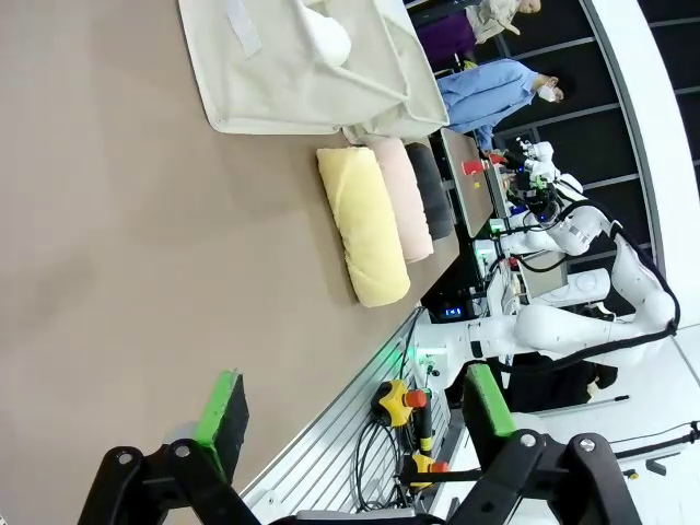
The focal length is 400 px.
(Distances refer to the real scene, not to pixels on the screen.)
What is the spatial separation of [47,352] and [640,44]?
473.4 cm

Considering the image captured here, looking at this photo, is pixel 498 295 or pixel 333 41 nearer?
pixel 333 41

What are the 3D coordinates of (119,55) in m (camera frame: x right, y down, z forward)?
(-0.201, -0.187, 0.271)

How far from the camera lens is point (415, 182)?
0.662 m

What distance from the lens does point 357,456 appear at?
71.7cm

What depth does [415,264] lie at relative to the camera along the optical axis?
79.6 centimetres

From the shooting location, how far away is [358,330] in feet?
1.779

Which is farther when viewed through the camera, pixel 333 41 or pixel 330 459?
pixel 330 459

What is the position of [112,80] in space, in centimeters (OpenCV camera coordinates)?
(-19.8, -15.7, 26.4)

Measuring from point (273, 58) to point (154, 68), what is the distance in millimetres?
114

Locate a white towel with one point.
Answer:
(325,34)

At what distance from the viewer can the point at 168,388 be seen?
27.2 centimetres

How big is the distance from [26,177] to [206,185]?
17.3 cm

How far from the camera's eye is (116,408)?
229 mm

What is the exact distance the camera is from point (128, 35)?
279 mm

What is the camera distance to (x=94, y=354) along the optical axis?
225 millimetres

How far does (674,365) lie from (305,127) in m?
3.736

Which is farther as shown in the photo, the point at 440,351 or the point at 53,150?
the point at 440,351
